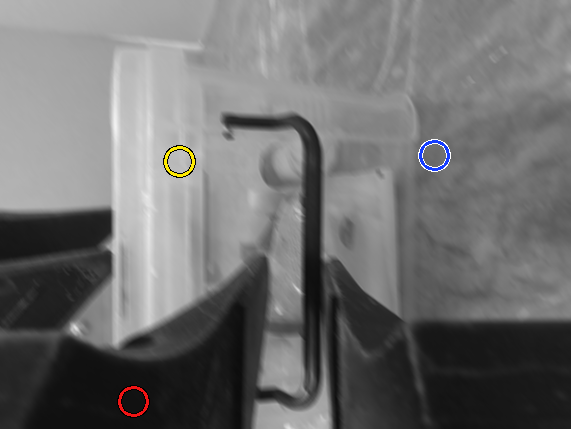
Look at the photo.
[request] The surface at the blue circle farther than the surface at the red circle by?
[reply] Roughly 13.7 cm
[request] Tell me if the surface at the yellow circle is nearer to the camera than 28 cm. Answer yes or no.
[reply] Yes
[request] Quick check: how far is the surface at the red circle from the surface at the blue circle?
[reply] Roughly 17.0 cm
